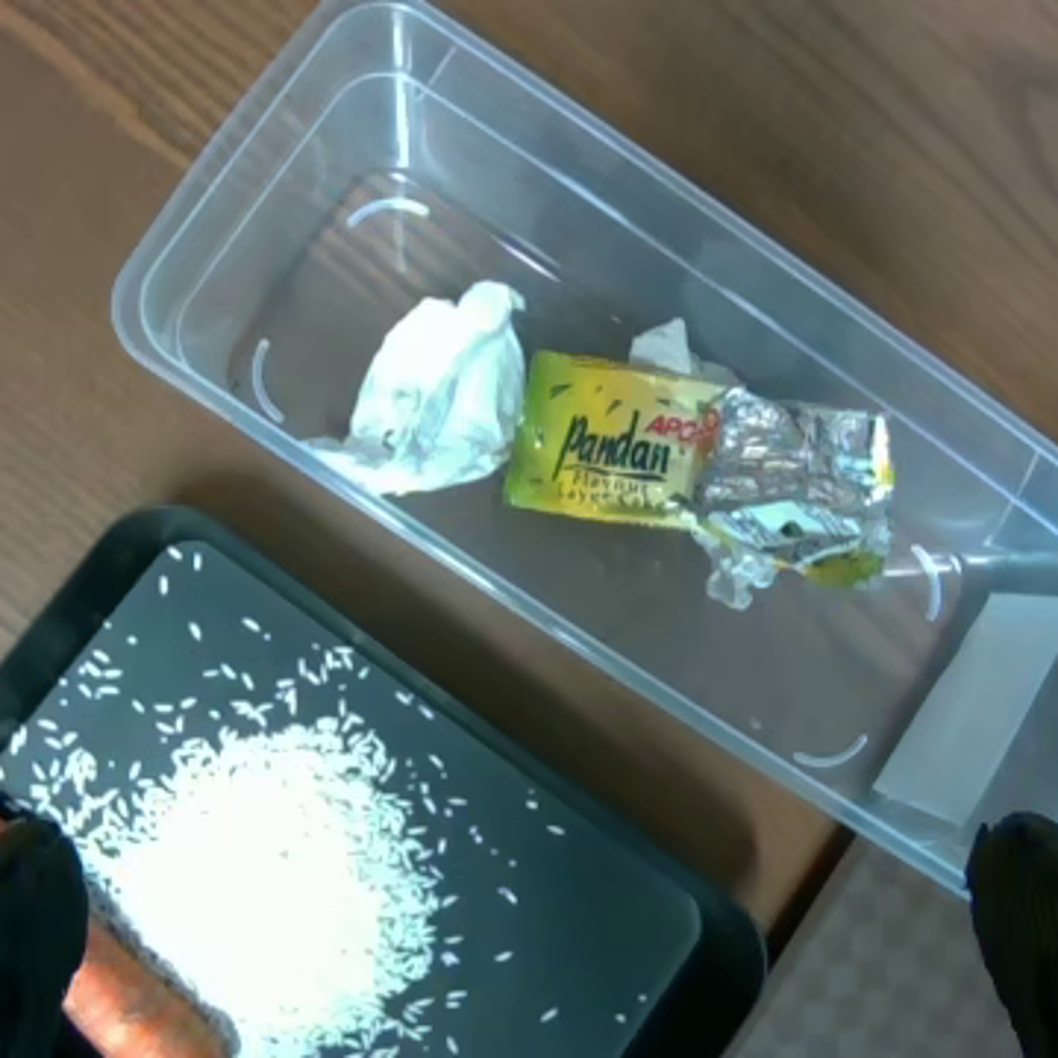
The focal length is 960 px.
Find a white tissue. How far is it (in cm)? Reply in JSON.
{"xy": [439, 395], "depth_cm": 32.5}
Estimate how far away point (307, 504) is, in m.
0.36
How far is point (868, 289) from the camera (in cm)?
39.7
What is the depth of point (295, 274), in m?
0.36
